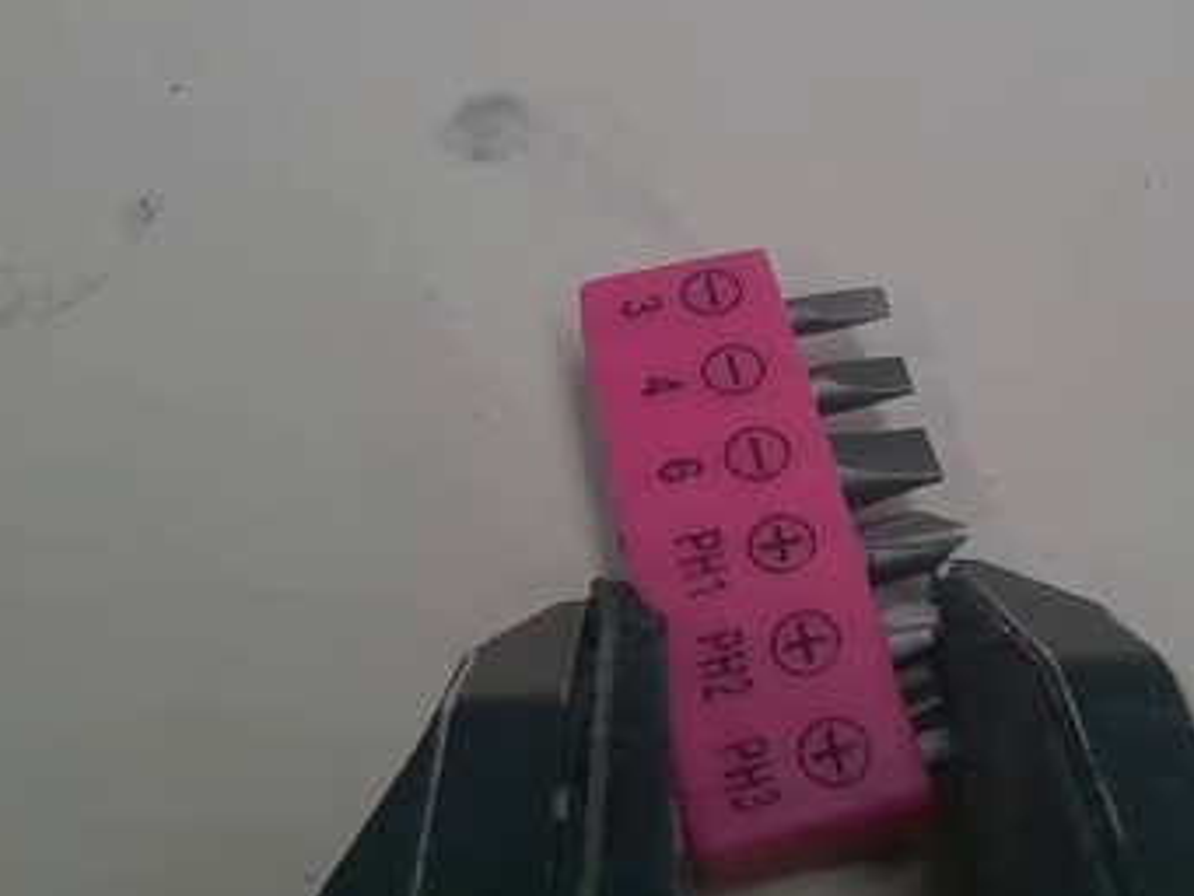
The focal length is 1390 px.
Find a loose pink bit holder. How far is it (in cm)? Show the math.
Position in the image: (761, 561)
Endpoints: (686, 259), (816, 857)
Span in pixels = √((816 - 686)² + (857 - 259)²) = 612 px
Physical span ≈ 4.6 cm
Distance = focal length × physical span / span in pixels = 1390 × 4.6 / 612 = 10.4 cm
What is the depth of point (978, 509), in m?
0.109
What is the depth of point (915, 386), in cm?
11.4
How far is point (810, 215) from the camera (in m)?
0.122
